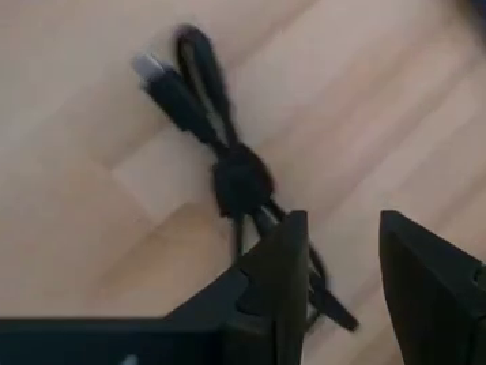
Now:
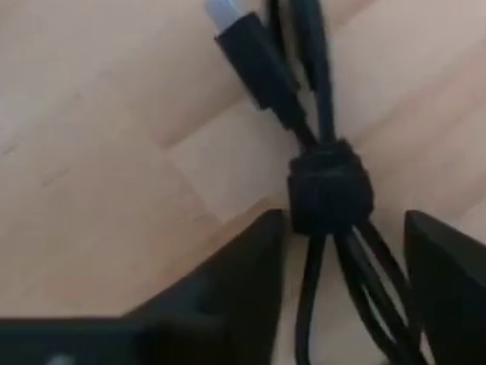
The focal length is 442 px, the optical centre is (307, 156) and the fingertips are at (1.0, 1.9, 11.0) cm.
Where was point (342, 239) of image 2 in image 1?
[255, 217]
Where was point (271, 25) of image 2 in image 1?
[182, 73]
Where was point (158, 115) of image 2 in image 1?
[100, 145]
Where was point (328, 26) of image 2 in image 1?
[224, 70]
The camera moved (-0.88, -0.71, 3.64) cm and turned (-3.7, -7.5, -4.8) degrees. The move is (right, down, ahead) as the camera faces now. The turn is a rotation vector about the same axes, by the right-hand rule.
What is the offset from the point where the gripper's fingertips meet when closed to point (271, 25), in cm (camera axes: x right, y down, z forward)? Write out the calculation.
Same point in image 1: (182, 73)
Lens distortion: small
With the camera's turn undone = (182, 73) rotated by (3.7, 7.5, 4.8) degrees = (250, 38)
Parallax in x = 250 - 271 = -21 px
Pixels from centre = 250 - 307 = -57 px
Depth = (focal length × move right - pixels from centre × move ahead) / parallax = (442 × (-0.88) - (-57) × 3.64) / (-21) = (-388.96 - (-207.48)) / (-21) = -181.48 / (-21) = 8.6 cm
Right of the camera = (x - centre x) × depth / focal length = (271 - 307) × 8.6 / 442 = -0.7 cm
Down from the camera = (y - centre y) × depth / focal length = (25 - 156) × 8.6 / 442 = -2.5 cm
From the fingertips = (right, down, depth) - fingertips = (-0.7, -2.5, 8.6) - (1.0, 1.9, 11.0) = (-1.7, -4.4, -2.4) cm
Between the fingers? no
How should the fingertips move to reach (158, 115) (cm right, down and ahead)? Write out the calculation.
Same point in image 1: (100, 145)
Lens distortion: small, but the shift is too small to rely on once the turn is undone
Depth ≈ 9.5 cm
Right of the camera = (x - centre x) × depth / focal length = (158 - 307) × 9.5 / 442 = -3.2 cm
Down from the camera = (y - centre y) × depth / focal length = (115 - 156) × 9.5 / 442 = -0.9 cm
From the fingertips = (right, down, depth) - fingertips = (-3.2, -0.9, 9.5) - (1.0, 1.9, 11.0) = (-4.2, -2.8, -1.5) cm
Between the fingers? no
